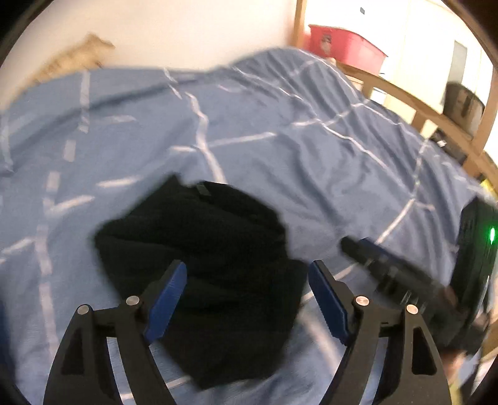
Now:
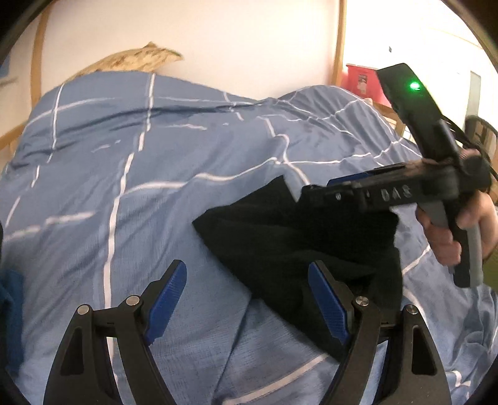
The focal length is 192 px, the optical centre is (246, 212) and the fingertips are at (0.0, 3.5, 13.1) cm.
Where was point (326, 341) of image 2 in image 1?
[191, 365]
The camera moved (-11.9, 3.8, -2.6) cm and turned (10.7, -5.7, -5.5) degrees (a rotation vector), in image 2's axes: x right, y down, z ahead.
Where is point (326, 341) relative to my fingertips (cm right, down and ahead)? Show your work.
Same point in image 1: (191, 365)
Lens distortion: too large to triangulate
Depth ≈ 12.1 cm
Right of the camera ≈ 6.5 cm
Down from the camera ≈ 10.5 cm
Offset = (right, down, depth) - fingertips = (6.5, 10.5, 12.1) - (0.0, 3.5, 13.1) = (6.5, 7.0, -1.0) cm
Is that point where the fingertips would close? no
